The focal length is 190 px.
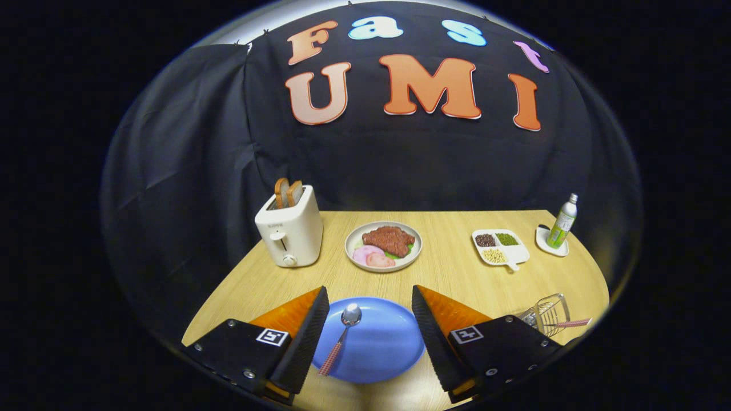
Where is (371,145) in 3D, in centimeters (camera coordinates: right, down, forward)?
(0.6, -28.9, 65.5)

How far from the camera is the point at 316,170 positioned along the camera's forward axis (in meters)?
0.773

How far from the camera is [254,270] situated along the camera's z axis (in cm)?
40.0

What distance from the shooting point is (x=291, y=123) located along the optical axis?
2.184 feet

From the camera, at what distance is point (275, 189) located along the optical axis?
0.413 meters

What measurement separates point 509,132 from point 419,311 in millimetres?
744

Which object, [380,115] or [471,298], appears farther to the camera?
[380,115]

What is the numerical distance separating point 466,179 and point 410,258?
0.440m

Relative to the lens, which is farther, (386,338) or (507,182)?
(507,182)

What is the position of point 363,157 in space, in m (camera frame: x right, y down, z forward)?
(-0.025, -0.246, 0.689)

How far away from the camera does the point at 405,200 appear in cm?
74.7

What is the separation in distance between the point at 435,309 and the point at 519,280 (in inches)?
14.43

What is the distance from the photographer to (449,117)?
52.9cm

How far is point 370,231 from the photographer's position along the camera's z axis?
535 millimetres

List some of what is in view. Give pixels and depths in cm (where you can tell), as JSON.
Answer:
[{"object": "cream toaster", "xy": [289, 234], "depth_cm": 36.9}, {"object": "blue plate", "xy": [380, 342], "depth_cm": 23.3}, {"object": "bottle", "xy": [562, 222]}, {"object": "wooden desk", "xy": [451, 268], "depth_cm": 38.6}]

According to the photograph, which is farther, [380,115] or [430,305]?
[380,115]

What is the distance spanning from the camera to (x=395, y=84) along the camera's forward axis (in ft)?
1.635

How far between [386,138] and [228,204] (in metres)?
0.770
